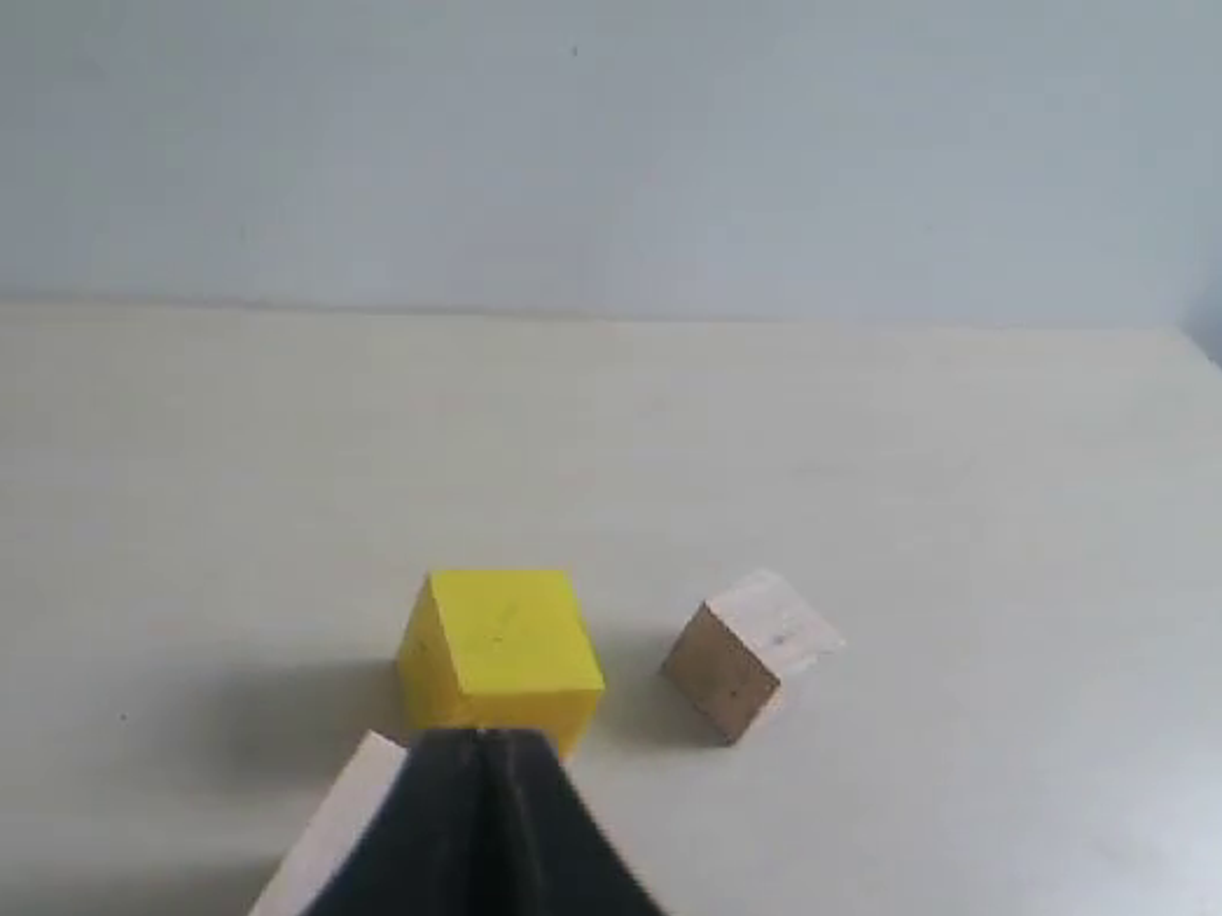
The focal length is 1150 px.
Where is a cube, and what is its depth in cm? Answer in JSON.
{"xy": [496, 648], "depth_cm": 43.5}
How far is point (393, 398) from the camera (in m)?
0.625
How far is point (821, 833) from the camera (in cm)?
49.8
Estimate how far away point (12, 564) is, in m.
0.481
